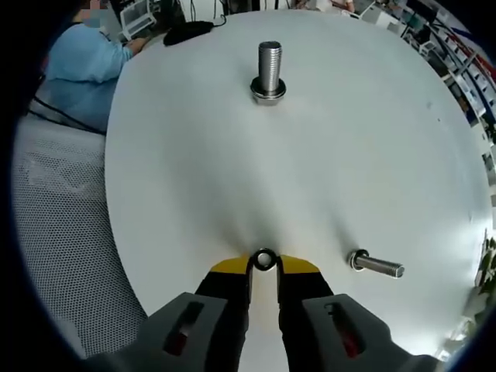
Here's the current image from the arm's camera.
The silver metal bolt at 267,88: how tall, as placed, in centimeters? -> 7
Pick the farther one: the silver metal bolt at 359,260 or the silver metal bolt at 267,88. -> silver metal bolt at 267,88
